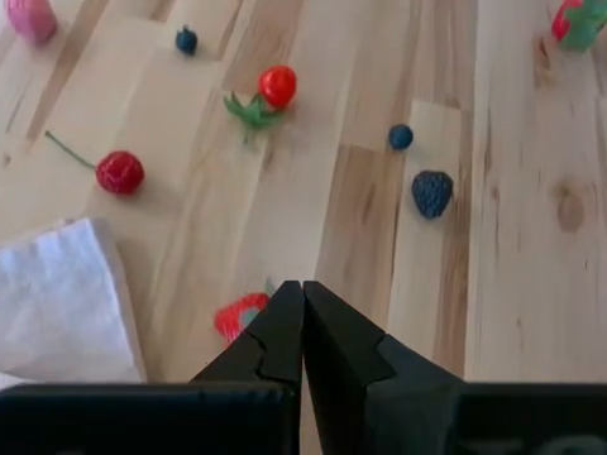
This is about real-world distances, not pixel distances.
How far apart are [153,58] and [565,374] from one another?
0.313 meters

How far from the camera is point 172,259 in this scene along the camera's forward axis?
21.9 cm

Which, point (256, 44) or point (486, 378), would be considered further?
point (256, 44)

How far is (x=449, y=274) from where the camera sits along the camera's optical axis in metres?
0.243

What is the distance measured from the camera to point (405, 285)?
23.6 centimetres

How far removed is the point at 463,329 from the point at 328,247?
87 millimetres

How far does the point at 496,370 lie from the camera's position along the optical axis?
22.6cm

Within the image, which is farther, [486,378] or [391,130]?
[391,130]

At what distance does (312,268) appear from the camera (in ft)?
0.758

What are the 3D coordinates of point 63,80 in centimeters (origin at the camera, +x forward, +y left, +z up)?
(25.1, 15.4, 9.5)

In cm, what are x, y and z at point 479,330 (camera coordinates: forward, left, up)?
(23.4, -9.7, -5.7)

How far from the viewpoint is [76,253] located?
0.654ft

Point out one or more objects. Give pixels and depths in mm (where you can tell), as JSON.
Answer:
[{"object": "cherry", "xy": [120, 173], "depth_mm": 217}, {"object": "blackberry", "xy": [431, 192], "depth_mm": 242}, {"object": "small red strawberry", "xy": [240, 314]}]

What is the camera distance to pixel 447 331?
0.230m

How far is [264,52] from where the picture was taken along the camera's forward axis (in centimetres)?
28.5

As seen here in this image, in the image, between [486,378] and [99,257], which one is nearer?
[99,257]

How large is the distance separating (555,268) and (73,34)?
1.128 ft

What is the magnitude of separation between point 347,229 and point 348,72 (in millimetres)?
118
